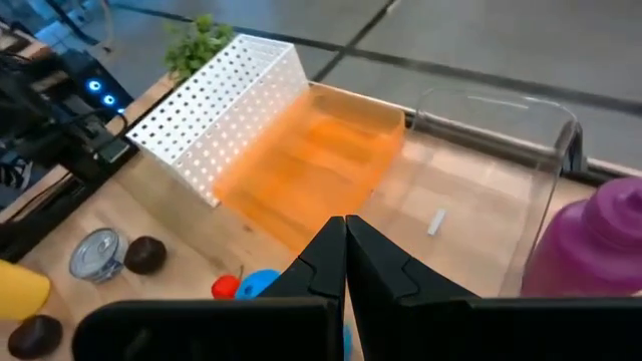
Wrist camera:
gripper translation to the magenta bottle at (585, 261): Right 18.0 cm, down 8.2 cm, forward 10.1 cm.
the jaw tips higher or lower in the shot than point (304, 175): Lower.
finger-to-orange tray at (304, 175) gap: 42.7 cm.
